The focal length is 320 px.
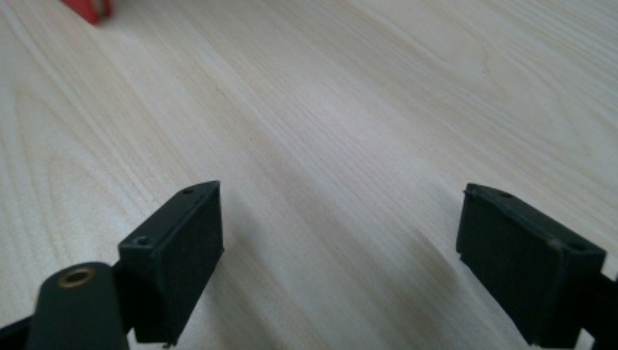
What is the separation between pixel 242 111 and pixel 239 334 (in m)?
0.08

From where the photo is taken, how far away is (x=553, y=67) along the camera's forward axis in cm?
15.4

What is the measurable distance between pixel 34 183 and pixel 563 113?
218 mm

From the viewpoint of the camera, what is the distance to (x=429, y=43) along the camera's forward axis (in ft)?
0.52

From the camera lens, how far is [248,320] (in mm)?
97

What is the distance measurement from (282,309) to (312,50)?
4.55 inches

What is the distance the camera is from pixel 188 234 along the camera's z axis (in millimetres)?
68

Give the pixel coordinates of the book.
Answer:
[89,8]

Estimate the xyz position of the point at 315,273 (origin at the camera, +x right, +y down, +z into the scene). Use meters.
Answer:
(0.002, 0.032, 0.104)

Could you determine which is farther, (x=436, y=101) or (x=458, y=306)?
(x=436, y=101)

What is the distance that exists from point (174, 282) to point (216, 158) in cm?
6.7

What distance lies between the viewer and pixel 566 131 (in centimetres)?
13.5

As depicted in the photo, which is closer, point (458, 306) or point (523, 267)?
point (523, 267)

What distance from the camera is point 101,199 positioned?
0.11 m

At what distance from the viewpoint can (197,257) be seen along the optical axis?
0.07 meters

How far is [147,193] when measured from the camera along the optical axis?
0.376ft

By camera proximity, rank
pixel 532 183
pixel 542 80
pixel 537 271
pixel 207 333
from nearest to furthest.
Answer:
pixel 537 271, pixel 207 333, pixel 532 183, pixel 542 80

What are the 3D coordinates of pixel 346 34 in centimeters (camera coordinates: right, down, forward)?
(1.9, -7.0, 15.8)
